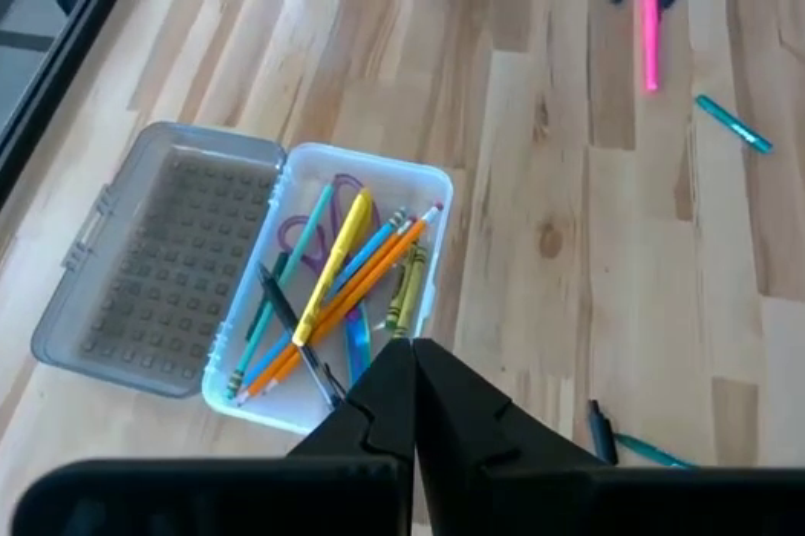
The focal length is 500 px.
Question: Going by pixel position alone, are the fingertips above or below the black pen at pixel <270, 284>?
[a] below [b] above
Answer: [a]

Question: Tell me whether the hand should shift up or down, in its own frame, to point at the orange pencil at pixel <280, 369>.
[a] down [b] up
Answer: [a]

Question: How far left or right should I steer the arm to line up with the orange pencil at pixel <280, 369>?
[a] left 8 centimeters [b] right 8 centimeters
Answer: [a]

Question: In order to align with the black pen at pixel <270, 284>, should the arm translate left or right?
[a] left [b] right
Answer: [a]

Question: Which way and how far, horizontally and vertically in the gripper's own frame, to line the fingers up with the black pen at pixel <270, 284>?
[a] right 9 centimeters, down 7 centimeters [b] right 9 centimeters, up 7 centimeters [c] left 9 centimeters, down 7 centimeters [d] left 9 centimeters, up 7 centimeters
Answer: [c]

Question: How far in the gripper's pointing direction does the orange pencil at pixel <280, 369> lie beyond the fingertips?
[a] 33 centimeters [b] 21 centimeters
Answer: [b]

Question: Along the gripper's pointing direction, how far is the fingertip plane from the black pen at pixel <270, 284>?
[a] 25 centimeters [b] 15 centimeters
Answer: [a]

